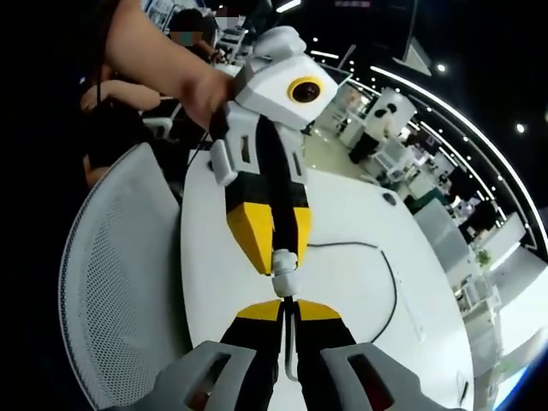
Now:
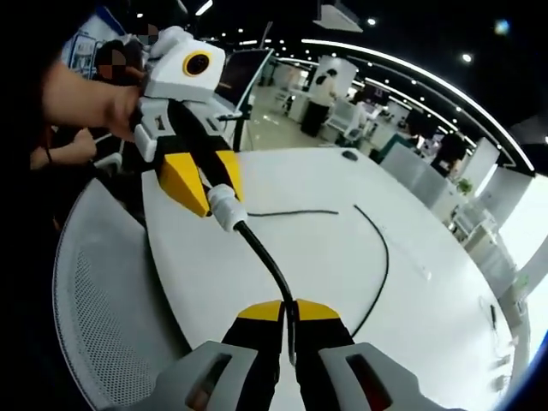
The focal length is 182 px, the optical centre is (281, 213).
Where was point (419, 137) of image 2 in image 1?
[456, 196]
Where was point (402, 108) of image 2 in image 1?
[448, 162]
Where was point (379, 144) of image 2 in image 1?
[417, 192]
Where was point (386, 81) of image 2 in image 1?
[440, 131]
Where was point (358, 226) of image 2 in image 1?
[377, 272]
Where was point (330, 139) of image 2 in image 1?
[372, 172]
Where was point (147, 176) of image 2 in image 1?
[198, 158]
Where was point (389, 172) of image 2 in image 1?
[419, 225]
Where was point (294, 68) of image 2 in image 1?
[356, 92]
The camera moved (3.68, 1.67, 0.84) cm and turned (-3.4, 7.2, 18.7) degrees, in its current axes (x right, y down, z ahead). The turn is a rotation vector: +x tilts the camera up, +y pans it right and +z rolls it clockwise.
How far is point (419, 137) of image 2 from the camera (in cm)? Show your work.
In image 1: (456, 196)
Lens distortion: too large to triangulate
Depth ~ 229.4 cm
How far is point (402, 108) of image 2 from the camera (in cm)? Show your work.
In image 1: (448, 162)
Lens distortion: too large to triangulate
Depth ~ 403.3 cm
